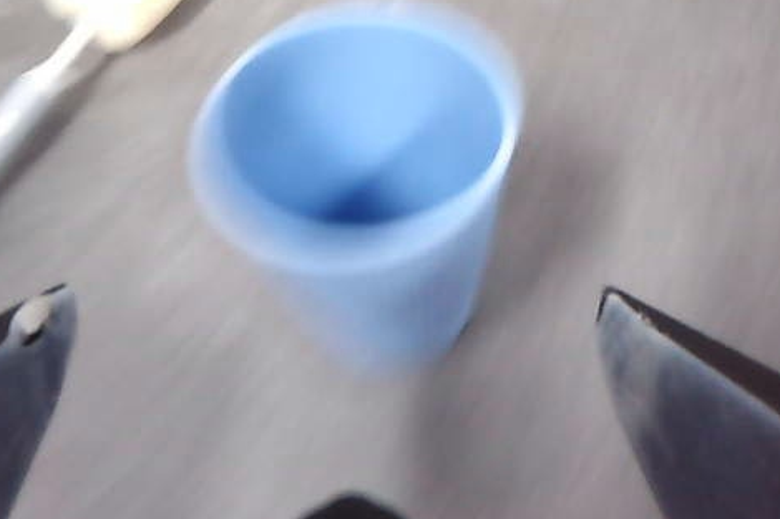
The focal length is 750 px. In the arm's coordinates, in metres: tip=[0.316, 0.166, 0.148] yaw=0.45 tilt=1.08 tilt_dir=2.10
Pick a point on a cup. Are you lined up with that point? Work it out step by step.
Cup: pixel (354, 138)
Going straight down, the gripper lands at: (391, 509)
Offset right in the picture ≈ -0.004 m
Offset up in the picture ≈ 0.099 m
Picture right, in the arm's axes = (cos(yaw), sin(yaw)) = (cos(0.45), sin(0.45)) = (0.900, 0.435)
Picture up, in the arm's axes = (-sin(yaw), cos(yaw)) = (-0.435, 0.900)
Move = offset right × picture right + offset up × picture up = -0.004 × (0.900, 0.435) + 0.099 × (-0.435, 0.900) = (-0.047, 0.087) m
Goal = tip + move = (0.316, 0.166) + (-0.047, 0.087) = (0.269, 0.253) m
Distance to move = √((-0.047)² + 0.087²) = 0.099 m
Lined up (within 0.02 m)? 0.099 ≥ 0.02, so no
